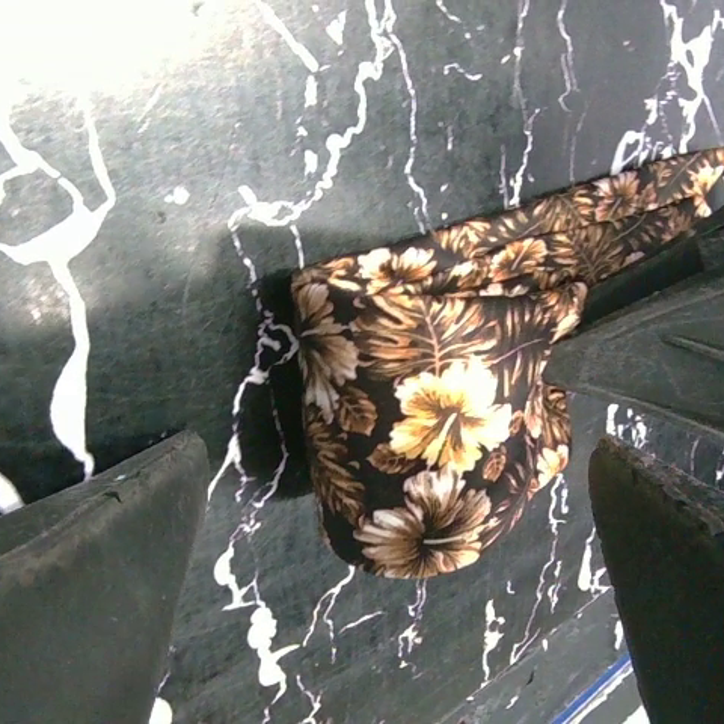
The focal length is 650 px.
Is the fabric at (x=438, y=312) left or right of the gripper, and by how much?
Right: 0.009 m.
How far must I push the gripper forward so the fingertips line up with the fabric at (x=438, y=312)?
0.016 m.
